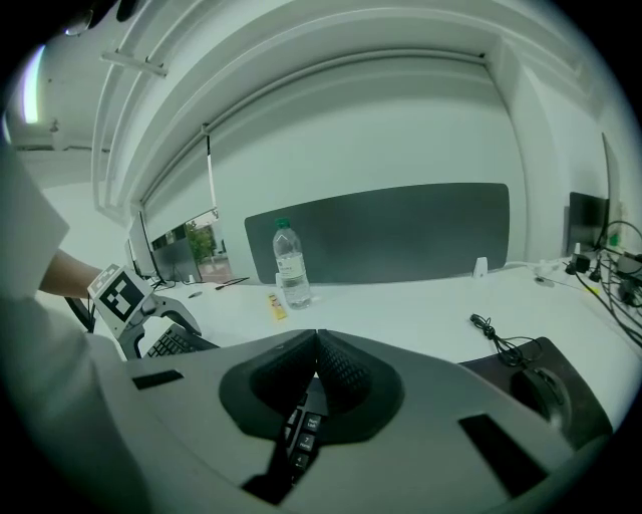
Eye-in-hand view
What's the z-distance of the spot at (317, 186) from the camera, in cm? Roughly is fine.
64 cm.
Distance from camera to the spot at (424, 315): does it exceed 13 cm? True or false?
True.
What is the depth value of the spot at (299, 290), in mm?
352 mm.
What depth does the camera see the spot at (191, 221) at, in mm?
999 mm.
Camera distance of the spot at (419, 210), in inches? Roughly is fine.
13 in.
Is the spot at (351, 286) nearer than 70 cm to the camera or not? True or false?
True.
